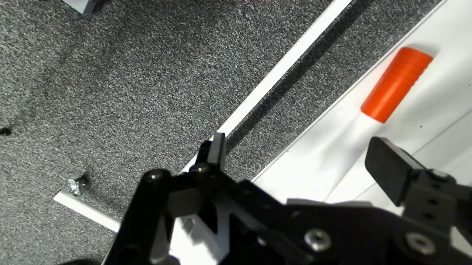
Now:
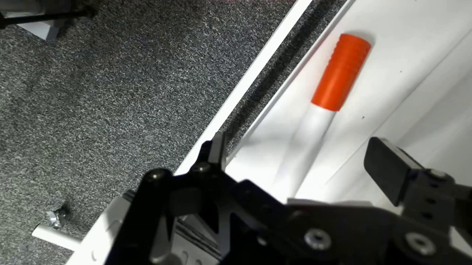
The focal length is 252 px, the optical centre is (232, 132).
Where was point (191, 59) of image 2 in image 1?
[220, 45]
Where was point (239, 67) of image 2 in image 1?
[267, 58]
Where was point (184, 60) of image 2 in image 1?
[214, 45]
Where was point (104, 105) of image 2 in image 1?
[131, 83]
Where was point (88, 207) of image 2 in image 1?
[106, 179]
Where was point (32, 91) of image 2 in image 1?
[64, 62]
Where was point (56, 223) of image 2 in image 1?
[76, 191]
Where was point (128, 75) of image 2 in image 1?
[158, 56]
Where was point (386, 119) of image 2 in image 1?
[443, 132]
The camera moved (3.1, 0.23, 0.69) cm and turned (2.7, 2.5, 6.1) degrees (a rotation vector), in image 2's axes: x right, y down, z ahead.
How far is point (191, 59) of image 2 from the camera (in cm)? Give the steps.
Match in image 1: (220, 45)
Lens distortion: small
Corrected for the turn = (220, 45) rotated by (-2.7, -2.5, -6.1) degrees = (201, 60)
Parallax in x = 201 - 191 = 10 px
Pixels from centre = 201 - 232 = -31 px
Depth = (focal length * move right - pixels from centre * move ahead) / parallax = (252 * 3.1 - (-31) * 0.69) / 10 = (781.2 - (-21.39)) / 10 = 802.59 / 10 = 80.3 cm
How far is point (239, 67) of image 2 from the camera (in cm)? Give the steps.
Match in image 1: (267, 58)
Lens distortion: small
Corrected for the turn = (267, 58) rotated by (-2.7, -2.5, -6.1) degrees = (248, 68)
Parallax in x = 248 - 239 = 9 px, too small to triangulate
Depth ~ 81.2 cm
